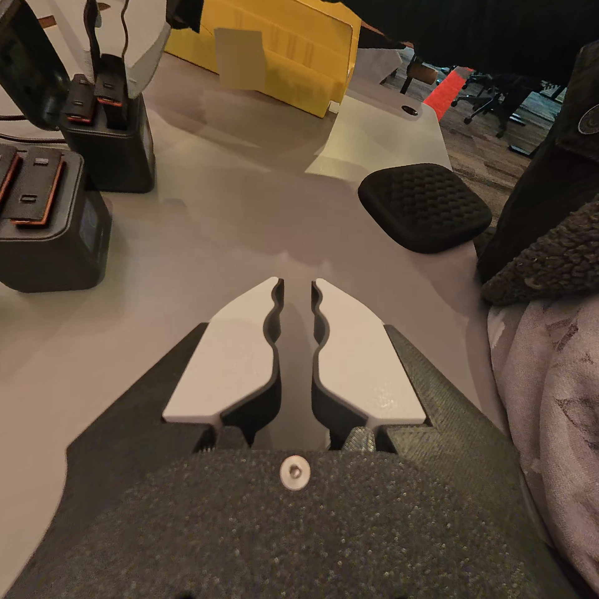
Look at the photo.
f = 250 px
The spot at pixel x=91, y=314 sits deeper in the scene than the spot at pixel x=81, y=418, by 1.1 inches.
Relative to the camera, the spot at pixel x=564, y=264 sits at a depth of 7.1 inches.
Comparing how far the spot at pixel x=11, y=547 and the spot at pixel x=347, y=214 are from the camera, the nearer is the spot at pixel x=11, y=547.
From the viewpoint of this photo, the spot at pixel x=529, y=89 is 107.2 inches away.
